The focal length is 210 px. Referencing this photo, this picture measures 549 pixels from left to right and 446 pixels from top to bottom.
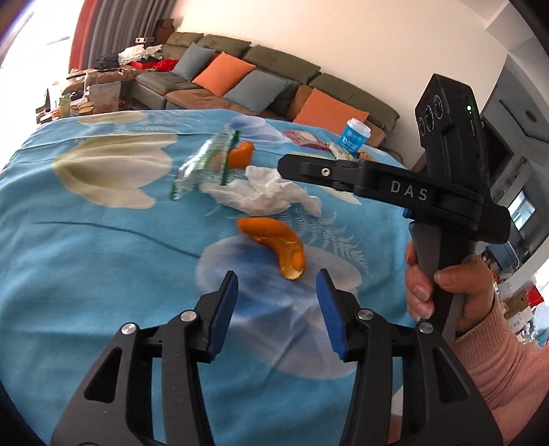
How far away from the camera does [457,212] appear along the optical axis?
0.08 meters

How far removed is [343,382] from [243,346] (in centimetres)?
8.0

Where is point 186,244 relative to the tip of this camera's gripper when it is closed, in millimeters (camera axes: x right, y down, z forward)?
(-68, -17, 18)

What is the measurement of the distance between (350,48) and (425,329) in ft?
6.27

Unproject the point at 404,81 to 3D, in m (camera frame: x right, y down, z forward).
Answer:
(0.973, -1.068, 1.122)

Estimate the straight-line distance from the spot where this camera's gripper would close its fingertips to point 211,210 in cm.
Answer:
8.9

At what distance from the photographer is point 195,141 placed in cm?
23.8

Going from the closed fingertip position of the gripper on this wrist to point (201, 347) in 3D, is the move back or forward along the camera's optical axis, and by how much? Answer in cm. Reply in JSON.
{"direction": "back", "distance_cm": 6.7}

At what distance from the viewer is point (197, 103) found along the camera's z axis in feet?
3.94

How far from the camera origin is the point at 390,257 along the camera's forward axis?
22.3 cm

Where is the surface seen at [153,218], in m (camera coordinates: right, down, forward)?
(-0.099, -0.002, 0.149)

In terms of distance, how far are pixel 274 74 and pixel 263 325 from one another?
5.730ft

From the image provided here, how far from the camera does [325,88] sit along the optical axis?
52.69 inches

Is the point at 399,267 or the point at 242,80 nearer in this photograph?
the point at 399,267

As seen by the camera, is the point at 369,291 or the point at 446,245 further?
the point at 369,291

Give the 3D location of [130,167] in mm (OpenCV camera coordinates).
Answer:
(-145, -53, 167)

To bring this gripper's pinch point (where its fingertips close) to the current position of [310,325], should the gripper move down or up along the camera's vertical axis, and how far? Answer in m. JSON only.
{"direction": "down", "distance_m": 0.041}

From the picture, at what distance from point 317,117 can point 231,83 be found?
0.78m

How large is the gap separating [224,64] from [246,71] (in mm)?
237

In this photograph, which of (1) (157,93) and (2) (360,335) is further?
(1) (157,93)

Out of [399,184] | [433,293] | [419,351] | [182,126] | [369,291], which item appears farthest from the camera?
[182,126]

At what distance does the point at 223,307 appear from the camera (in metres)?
0.09

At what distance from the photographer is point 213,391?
0.285 ft

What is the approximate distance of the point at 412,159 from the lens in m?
1.38

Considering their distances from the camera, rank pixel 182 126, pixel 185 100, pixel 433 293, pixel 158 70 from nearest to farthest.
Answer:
pixel 433 293
pixel 182 126
pixel 185 100
pixel 158 70

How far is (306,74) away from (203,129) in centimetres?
155.1

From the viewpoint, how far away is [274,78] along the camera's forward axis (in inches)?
52.41
